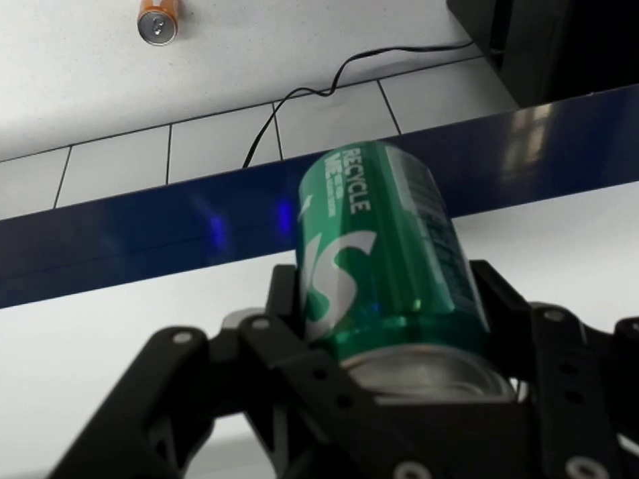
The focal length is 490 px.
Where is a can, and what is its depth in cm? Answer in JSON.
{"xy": [394, 317], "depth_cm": 11.8}
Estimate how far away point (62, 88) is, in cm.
87.7
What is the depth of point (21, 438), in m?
0.383
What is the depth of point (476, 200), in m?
0.257
